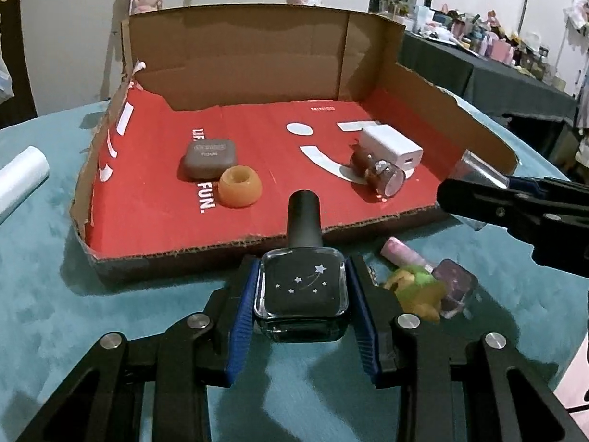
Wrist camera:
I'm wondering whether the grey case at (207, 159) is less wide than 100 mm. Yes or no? yes
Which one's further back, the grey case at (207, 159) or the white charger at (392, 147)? the white charger
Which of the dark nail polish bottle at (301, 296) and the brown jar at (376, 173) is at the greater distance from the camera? the brown jar
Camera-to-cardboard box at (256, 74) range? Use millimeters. ~370 mm
